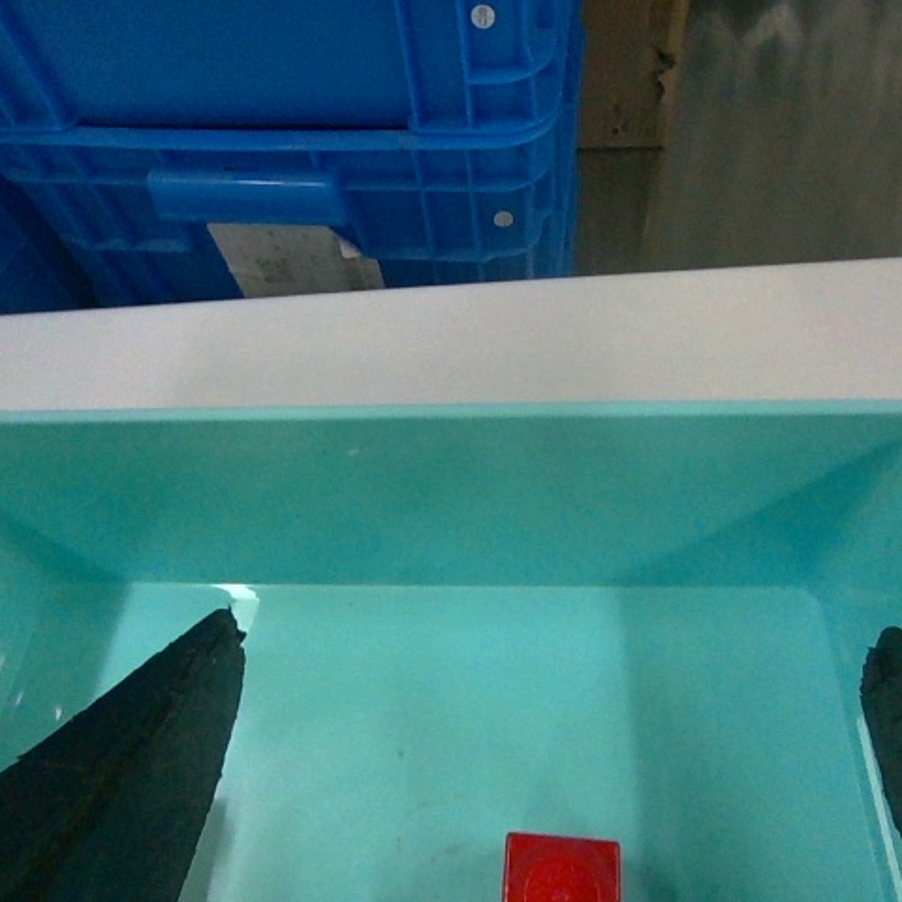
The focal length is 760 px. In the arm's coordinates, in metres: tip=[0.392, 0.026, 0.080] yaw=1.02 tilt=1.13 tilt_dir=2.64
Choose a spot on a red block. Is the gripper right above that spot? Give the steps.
Red block: at (562, 869)
Where the gripper would land: (559, 837)
Offset right in the picture ≈ 0.001 m
Offset up in the picture ≈ -0.015 m
Picture right, in the arm's axes = (cos(yaw), sin(yaw)) = (cos(1.02), sin(1.02)) = (0.523, 0.852)
Picture up, in the arm's axes = (-sin(yaw), cos(yaw)) = (-0.852, 0.523)
Move = offset right * picture right + offset up * picture up = 0.001 * (0.523, 0.852) + (-0.015) * (-0.852, 0.523) = (0.013, -0.007) m
New position = tip + move = (0.392, 0.026) + (0.013, -0.007) = (0.405, 0.019) m
Length of the move = sqrt(0.013^2 + (-0.007)^2) = 0.015 m
Lined up (within 0.02 m)? 0.015 < 0.02, so yes
